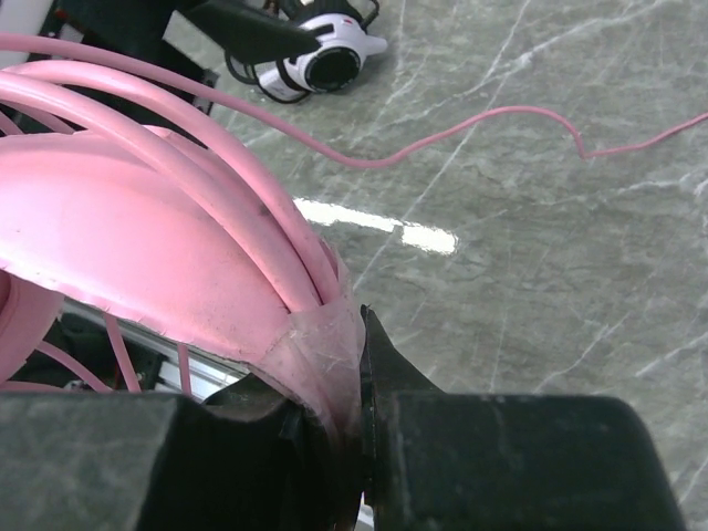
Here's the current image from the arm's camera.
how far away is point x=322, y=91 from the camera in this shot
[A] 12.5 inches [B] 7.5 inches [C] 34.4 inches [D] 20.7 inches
D

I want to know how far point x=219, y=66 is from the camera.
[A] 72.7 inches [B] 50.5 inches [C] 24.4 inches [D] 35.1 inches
C

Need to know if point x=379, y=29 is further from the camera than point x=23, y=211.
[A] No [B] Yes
B

